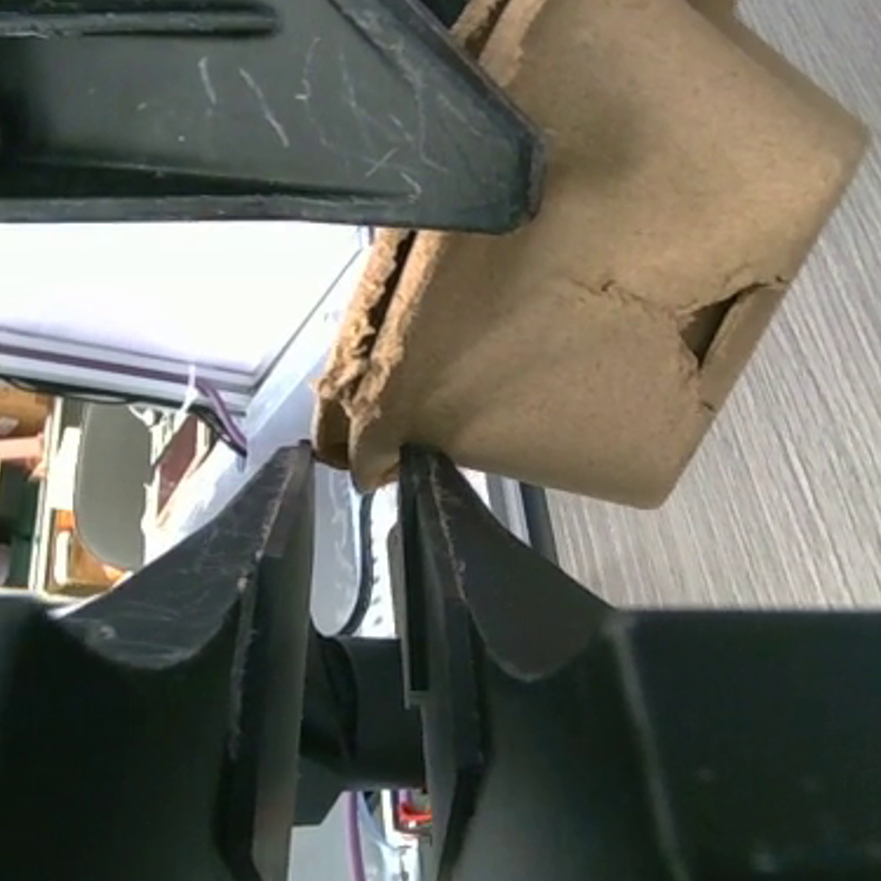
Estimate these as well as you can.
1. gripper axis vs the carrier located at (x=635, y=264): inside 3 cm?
no
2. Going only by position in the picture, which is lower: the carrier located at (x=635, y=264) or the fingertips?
the fingertips
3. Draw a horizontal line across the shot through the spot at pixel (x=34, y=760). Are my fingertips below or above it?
above
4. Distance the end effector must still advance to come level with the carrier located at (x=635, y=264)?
~0.6 cm
